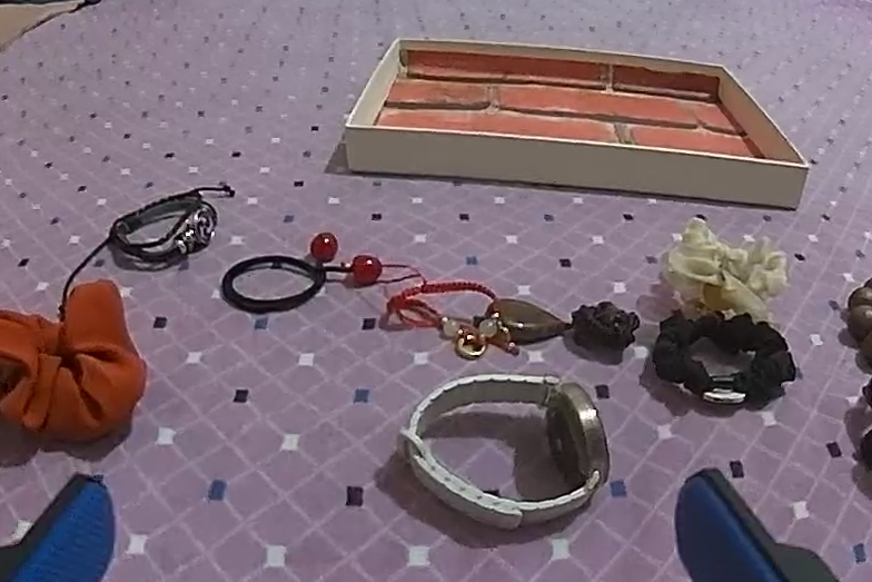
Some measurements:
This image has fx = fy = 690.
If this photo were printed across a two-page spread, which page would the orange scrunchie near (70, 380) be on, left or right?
left
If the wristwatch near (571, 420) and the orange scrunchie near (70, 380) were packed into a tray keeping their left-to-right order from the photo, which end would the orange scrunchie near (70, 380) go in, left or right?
left
